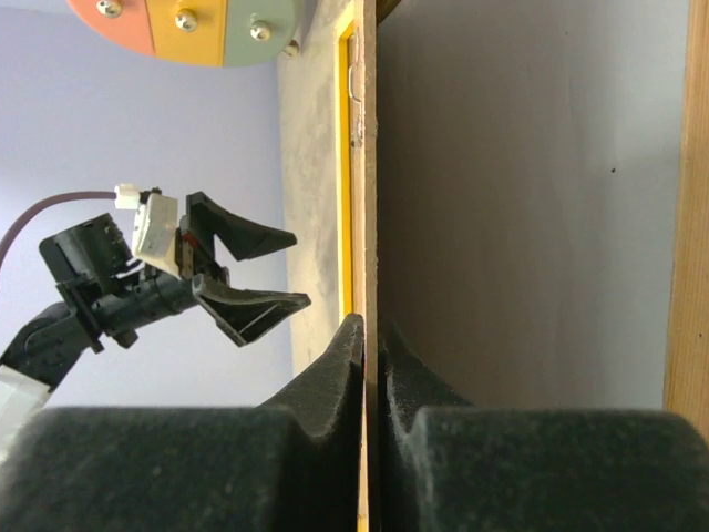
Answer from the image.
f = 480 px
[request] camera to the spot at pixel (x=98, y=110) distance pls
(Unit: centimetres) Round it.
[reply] 84 cm
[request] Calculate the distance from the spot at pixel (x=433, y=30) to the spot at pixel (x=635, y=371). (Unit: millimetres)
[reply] 206 mm
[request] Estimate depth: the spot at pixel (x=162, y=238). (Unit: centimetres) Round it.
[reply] 43 cm
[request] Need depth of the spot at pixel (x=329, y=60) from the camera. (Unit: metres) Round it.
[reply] 0.50 m
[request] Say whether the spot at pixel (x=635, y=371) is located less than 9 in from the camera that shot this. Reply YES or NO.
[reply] YES
